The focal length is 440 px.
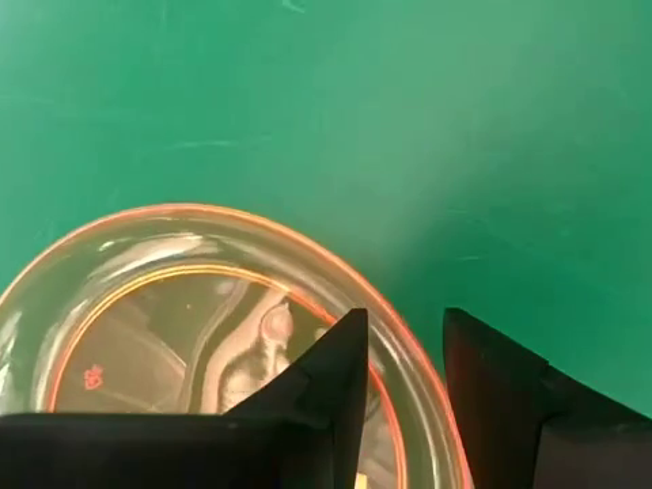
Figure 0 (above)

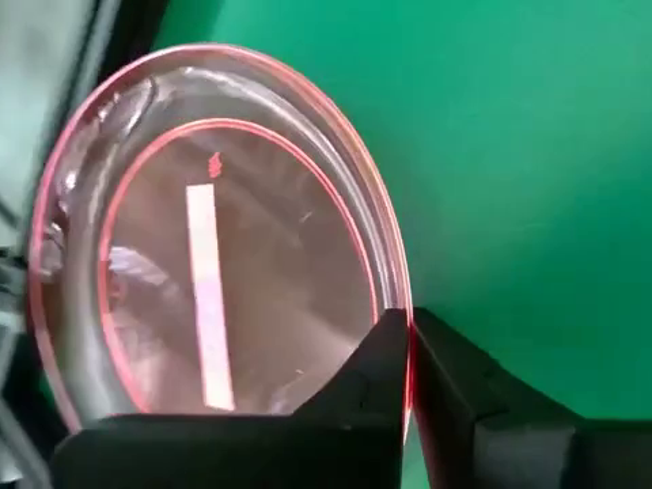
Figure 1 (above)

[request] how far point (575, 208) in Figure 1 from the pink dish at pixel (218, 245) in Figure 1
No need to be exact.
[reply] Approx. 11 cm
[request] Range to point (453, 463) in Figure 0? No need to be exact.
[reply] Approx. 12 cm
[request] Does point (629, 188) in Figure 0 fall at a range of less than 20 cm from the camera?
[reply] Yes
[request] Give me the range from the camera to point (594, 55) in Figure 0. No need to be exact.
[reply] Approx. 11 cm
